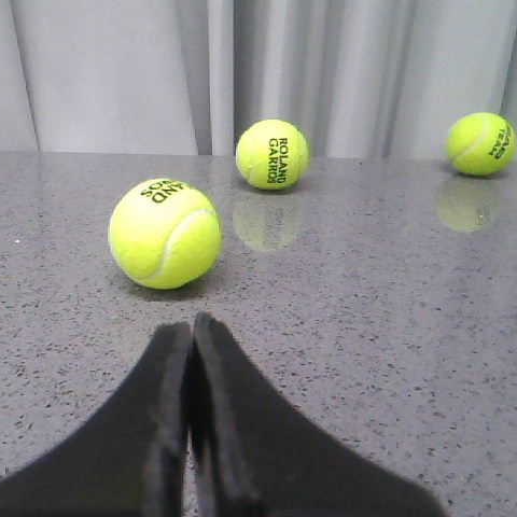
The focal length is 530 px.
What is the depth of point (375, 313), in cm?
30.8
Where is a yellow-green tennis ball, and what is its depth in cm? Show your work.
Pixel: (480, 142)
Edge pixels: (480, 112), (480, 175)
Size in pixels = 175 - 112 = 63 px
True size ≈ 6.4 cm
Distance from the camera = focal length · true size / size in pixels = 530 · 6.4 / 63 = 53.8 cm
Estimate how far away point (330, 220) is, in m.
0.45
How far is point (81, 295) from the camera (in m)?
0.33
